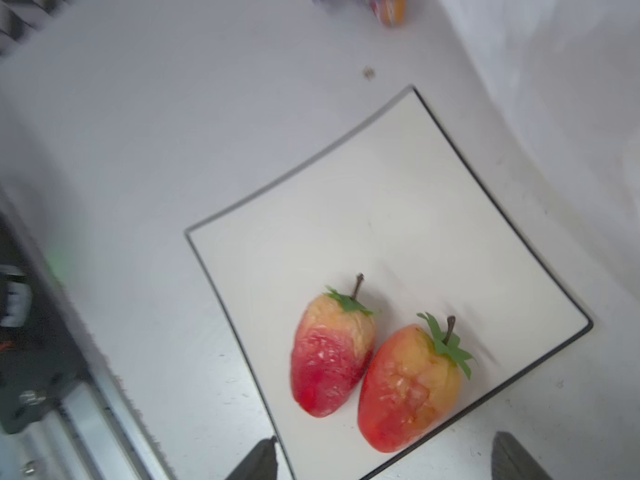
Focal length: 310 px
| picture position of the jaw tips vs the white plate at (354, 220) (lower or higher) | lower |
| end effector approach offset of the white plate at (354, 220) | 18.0 centimetres |
